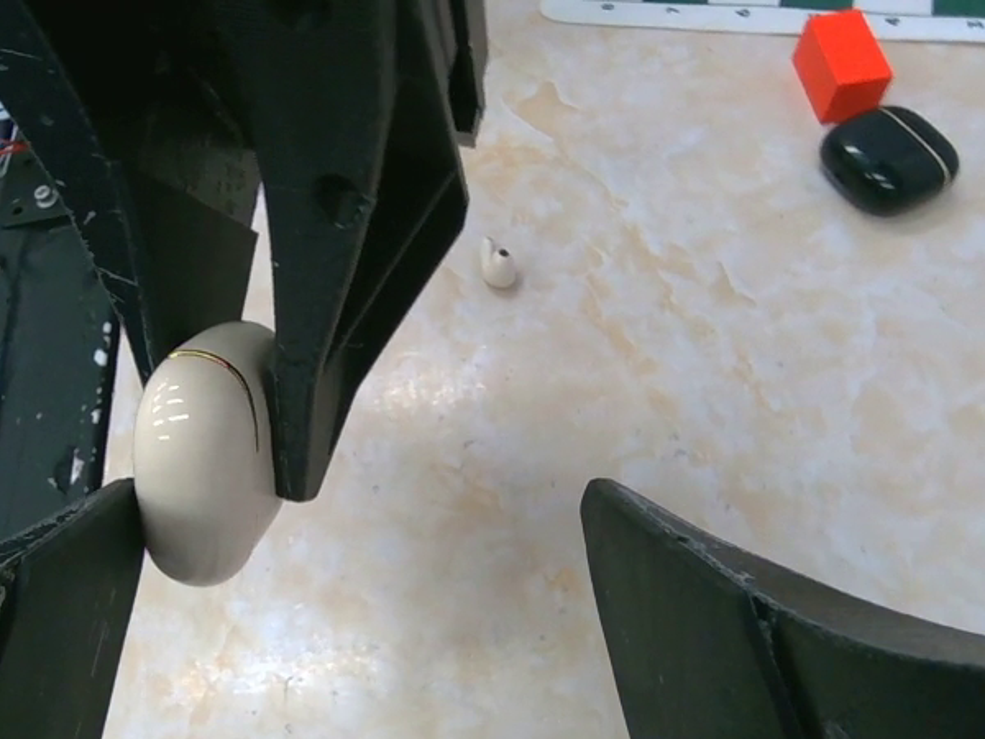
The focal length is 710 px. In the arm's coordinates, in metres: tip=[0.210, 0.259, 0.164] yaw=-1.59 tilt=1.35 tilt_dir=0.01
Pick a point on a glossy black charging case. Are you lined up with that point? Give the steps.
Glossy black charging case: pixel (892, 158)
Spot straight below the gripper: (434, 626)
Offset right in the picture ≈ 0.215 m
Offset up in the picture ≈ 0.190 m
Picture right, in the arm's axes = (cos(yaw), sin(yaw)) = (cos(-1.59), sin(-1.59)) = (-0.019, -1.000)
Picture up, in the arm's axes = (-sin(yaw), cos(yaw)) = (1.000, -0.019)
Move = offset right * picture right + offset up * picture up = 0.215 * (-0.019, -1.000) + 0.190 * (1.000, -0.019) = (0.186, -0.219) m
New position = tip + move = (0.210, 0.259) + (0.186, -0.219) = (0.396, 0.040) m
Distance to move = sqrt(0.186^2 + (-0.219)^2) = 0.287 m
Lined up (within 0.02 m)? 0.287 >= 0.02, so no
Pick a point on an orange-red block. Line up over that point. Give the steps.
Orange-red block: pixel (841, 61)
Spot straight below the gripper: (434, 626)
Offset right in the picture ≈ 0.209 m
Offset up in the picture ≈ 0.250 m
Picture right, in the arm's axes = (cos(yaw), sin(yaw)) = (cos(-1.59), sin(-1.59)) = (-0.019, -1.000)
Picture up, in the arm's axes = (-sin(yaw), cos(yaw)) = (1.000, -0.019)
Move = offset right * picture right + offset up * picture up = 0.209 * (-0.019, -1.000) + 0.250 * (1.000, -0.019) = (0.246, -0.214) m
New position = tip + move = (0.210, 0.259) + (0.246, -0.214) = (0.456, 0.045) m
Distance to move = sqrt(0.246^2 + (-0.214)^2) = 0.326 m
Lined up before the move (within 0.02 m)? 0.326 >= 0.02, so no
